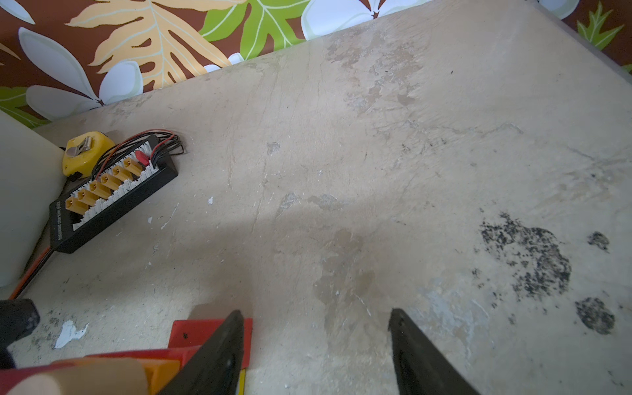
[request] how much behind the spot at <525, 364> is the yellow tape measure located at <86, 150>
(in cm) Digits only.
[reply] 15.2
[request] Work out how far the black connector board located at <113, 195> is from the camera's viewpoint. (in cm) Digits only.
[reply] 25.1
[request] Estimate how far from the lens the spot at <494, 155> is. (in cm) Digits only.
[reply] 19.6
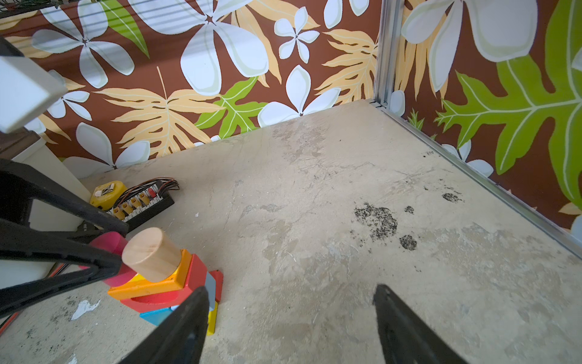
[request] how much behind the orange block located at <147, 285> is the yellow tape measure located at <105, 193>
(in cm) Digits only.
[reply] 22.2
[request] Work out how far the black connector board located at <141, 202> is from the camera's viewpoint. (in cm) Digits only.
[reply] 36.1
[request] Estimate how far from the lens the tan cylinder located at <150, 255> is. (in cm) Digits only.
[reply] 14.7
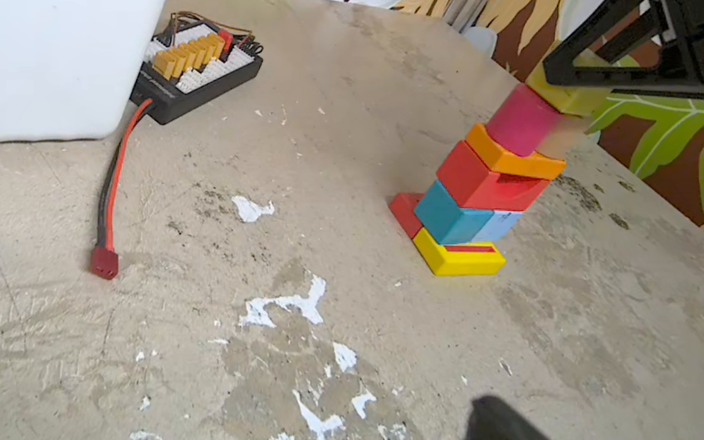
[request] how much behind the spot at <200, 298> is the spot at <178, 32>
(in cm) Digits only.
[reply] 13.9
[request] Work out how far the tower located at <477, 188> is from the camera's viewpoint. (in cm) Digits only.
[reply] 38.7
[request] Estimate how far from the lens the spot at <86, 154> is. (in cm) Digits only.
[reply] 30.8
